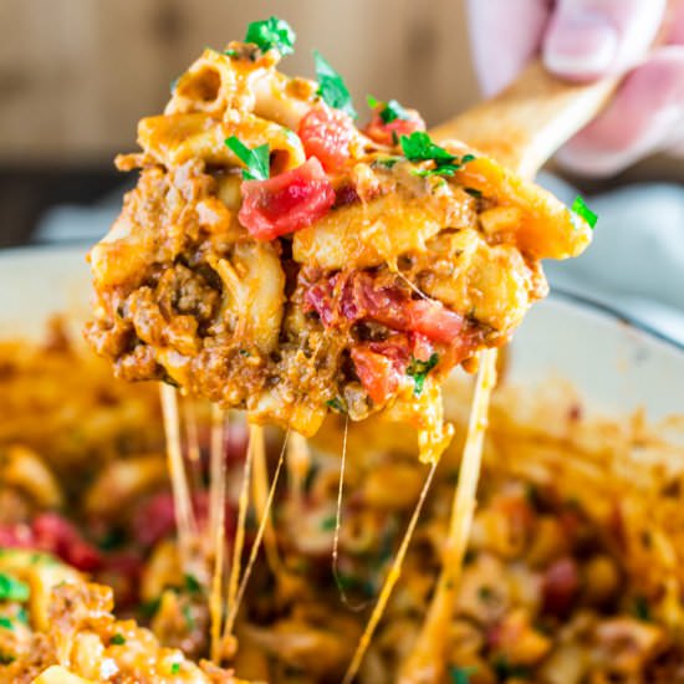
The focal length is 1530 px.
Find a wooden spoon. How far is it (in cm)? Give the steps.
Location: (527, 120)
Edges: (433, 137), (612, 90)
Span in the image = sqrt((612 - 433)^2 + (137 - 90)^2) = 185 px
True span: about 4.4 cm
Distance = focal length * true span / span in the image = 1530 * 4.4 / 185 = 36.4 cm
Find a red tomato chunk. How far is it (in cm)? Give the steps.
Location: (327, 136)
Edges: (317, 107), (337, 167)
Span in the image = sqrt((337 - 317)^2 + (167 - 107)^2) = 63 px
True span: about 1.3 cm
Distance = focal length * true span / span in the image = 1530 * 1.3 / 63 = 31.6 cm
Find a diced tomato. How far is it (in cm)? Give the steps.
Location: (383, 307)
Edges: (309, 290), (463, 327)
Span in the image = sqrt((463 - 309)^2 + (327 - 290)^2) = 158 px
True span: about 3.0 cm
Distance = focal length * true span / span in the image = 1530 * 3.0 / 158 = 29.1 cm
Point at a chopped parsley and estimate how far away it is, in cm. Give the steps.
Location: (432, 153)
Edges: (399, 141), (460, 168)
Span in the image = sqrt((460 - 399)^2 + (168 - 141)^2) = 67 px
True span: about 1.3 cm
Distance = focal length * true span / span in the image = 1530 * 1.3 / 67 = 29.7 cm
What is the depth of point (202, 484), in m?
0.46
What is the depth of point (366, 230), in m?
0.29
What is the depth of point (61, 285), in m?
0.43
